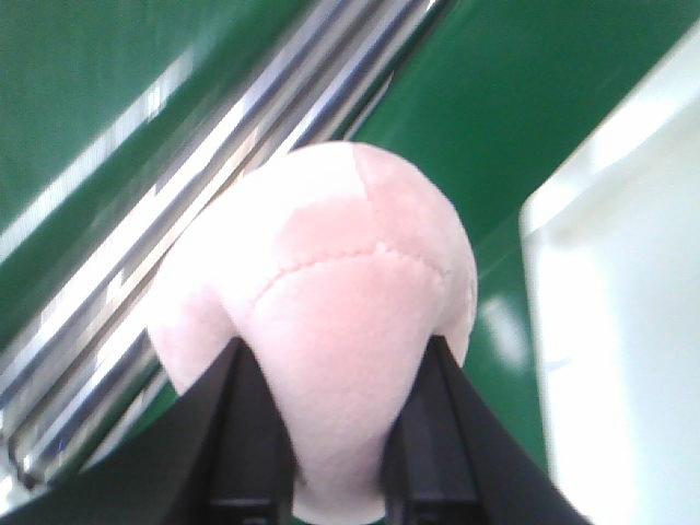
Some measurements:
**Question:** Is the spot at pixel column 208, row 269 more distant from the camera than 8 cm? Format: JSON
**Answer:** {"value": true}

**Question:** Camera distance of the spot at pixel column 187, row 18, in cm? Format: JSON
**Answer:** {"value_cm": 41.7}

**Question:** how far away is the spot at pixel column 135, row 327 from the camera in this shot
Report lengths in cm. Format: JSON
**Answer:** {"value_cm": 33.5}

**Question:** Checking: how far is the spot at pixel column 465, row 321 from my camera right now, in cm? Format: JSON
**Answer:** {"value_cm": 12.3}

